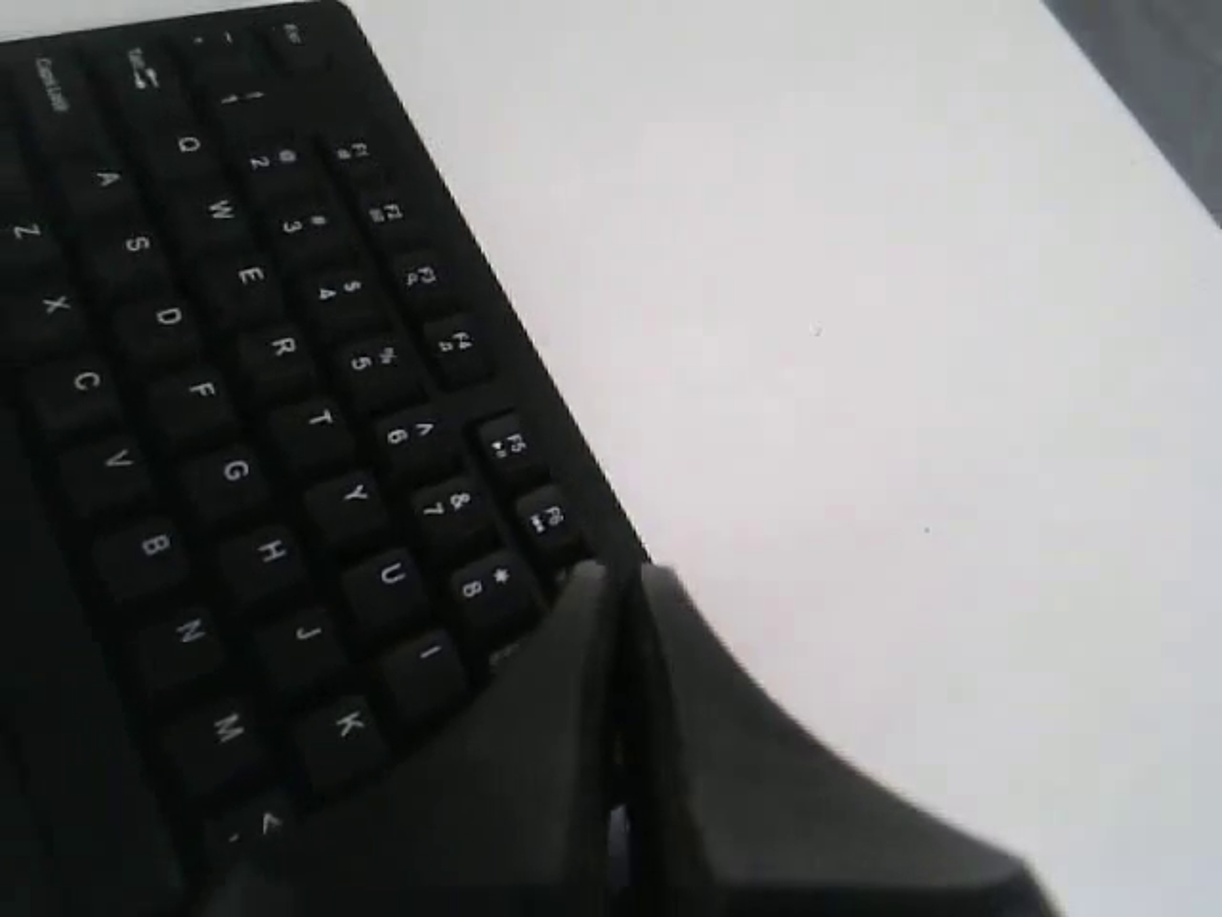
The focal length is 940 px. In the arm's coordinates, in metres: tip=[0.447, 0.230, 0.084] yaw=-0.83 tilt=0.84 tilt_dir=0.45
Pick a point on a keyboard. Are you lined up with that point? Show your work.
Keyboard: pixel (308, 488)
Going straight down, the gripper lands at: (464, 759)
Error right in the image ≈ -0.041 m
Error up in the image ≈ 0.050 m
Image right, in the arm's axes = (cos(yaw), sin(yaw)) = (cos(-0.83), sin(-0.83)) = (0.675, -0.738)
Image up, in the arm's axes = (-sin(yaw), cos(yaw)) = (0.738, 0.675)
Move = error right · image right + error up · image up = -0.041 · (0.675, -0.738) + 0.050 · (0.738, 0.675) = (0.009, 0.064) m
Target = tip + move = (0.447, 0.230) + (0.009, 0.064) = (0.456, 0.294) m
Length of the move = √(0.009² + 0.064²) = 0.065 m
Lined up (within 0.02 m)? 0.065 ≥ 0.02, so no
